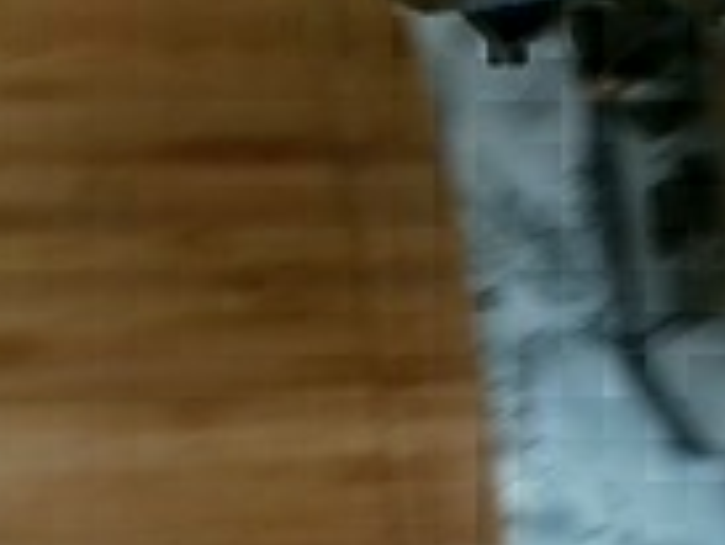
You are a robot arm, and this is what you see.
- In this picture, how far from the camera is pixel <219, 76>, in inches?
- About 15 in
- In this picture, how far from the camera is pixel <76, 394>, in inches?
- About 13 in
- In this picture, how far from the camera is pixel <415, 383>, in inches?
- About 14 in
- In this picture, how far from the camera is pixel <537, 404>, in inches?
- About 15 in
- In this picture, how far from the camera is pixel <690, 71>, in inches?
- About 13 in
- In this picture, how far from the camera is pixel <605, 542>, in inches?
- About 15 in
